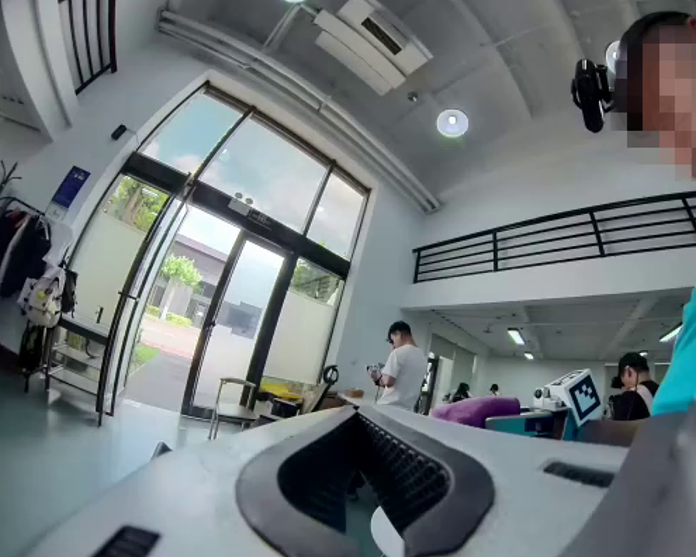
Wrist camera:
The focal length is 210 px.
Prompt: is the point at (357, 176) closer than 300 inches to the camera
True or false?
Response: true

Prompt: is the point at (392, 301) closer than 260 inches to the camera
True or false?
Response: true

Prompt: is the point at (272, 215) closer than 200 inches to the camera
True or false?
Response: true

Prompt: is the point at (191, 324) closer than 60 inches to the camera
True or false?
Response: false

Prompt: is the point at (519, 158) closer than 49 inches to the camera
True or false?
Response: false

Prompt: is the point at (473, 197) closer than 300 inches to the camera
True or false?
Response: true

